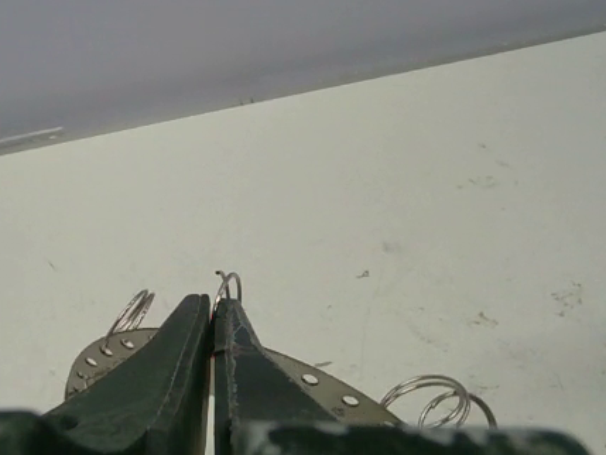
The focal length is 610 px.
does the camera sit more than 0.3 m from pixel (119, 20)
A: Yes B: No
A
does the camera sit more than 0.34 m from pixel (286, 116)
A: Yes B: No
A
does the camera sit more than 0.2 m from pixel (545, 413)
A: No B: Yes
B
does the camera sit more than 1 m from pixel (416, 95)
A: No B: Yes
A
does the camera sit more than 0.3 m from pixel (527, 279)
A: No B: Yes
B
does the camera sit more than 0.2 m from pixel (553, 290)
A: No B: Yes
B
